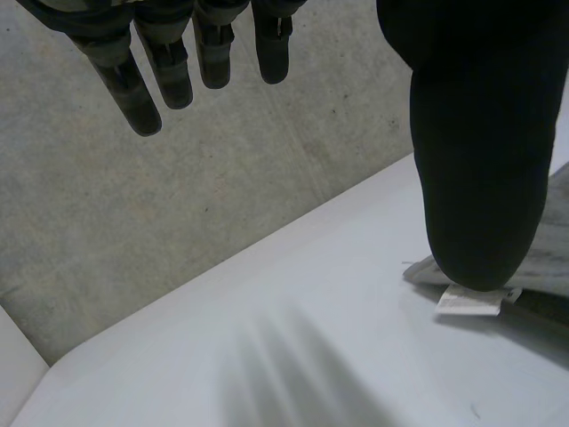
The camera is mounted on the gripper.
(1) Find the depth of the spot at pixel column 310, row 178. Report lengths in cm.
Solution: 69.3cm
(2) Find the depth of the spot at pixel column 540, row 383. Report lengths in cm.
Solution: 17.3cm
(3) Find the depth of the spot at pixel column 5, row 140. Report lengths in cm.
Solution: 54.4cm
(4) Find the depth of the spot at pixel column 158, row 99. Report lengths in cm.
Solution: 59.5cm
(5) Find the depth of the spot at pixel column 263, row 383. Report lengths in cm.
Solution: 27.2cm
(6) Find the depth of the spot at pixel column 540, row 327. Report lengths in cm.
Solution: 20.1cm
